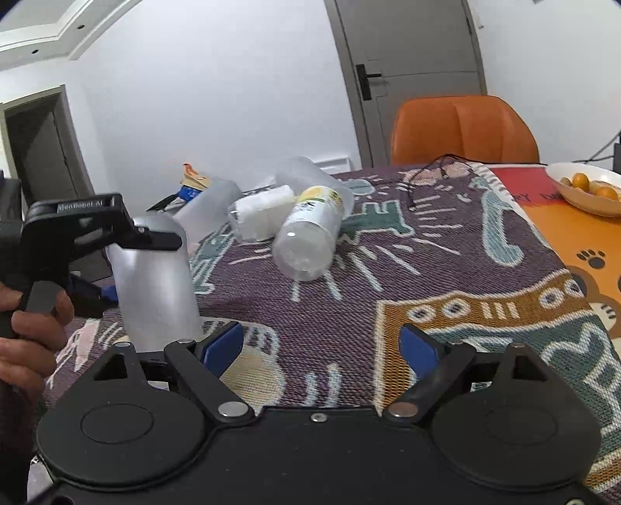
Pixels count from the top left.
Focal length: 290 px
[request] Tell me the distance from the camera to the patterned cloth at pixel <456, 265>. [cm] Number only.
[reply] 25.9
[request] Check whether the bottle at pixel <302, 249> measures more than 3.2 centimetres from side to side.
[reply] Yes.
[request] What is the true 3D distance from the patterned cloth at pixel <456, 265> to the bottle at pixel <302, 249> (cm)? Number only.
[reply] 15.1
